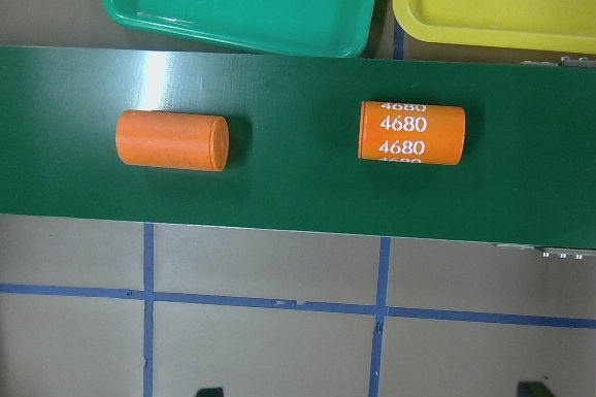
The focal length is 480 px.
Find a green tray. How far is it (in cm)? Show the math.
Pixel: (547, 176)
Endpoints: (317, 231), (326, 59)
Size in pixels = √((326 − 317)² + (231 − 59)²) = 172 px
Actual size ≈ 14.5 cm
Depth = focal length × actual size ÷ size in pixels = 480 × 14.5 ÷ 172 = 40.5 cm
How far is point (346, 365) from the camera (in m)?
0.51
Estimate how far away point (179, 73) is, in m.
0.41
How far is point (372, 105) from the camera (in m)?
0.37
